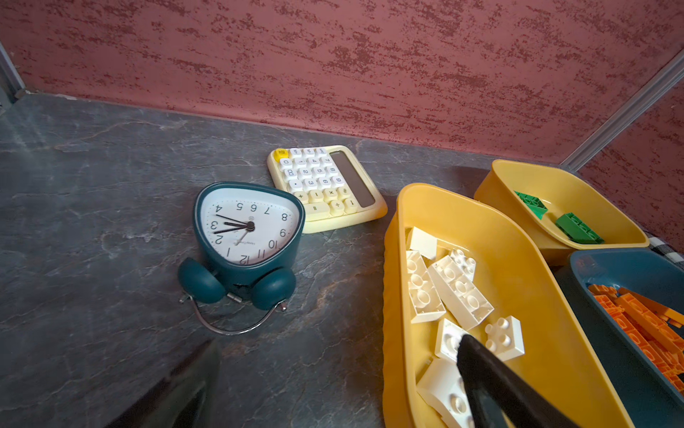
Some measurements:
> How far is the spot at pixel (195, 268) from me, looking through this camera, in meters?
Estimated at 0.16 meters.
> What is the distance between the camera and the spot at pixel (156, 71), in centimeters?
Roughly 33 centimeters.
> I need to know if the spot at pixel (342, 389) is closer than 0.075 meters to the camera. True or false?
False
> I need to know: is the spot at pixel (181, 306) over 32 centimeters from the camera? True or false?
False
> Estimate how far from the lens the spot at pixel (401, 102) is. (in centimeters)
Estimated at 45 centimeters.
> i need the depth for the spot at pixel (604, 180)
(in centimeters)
Maybe 67 centimeters.
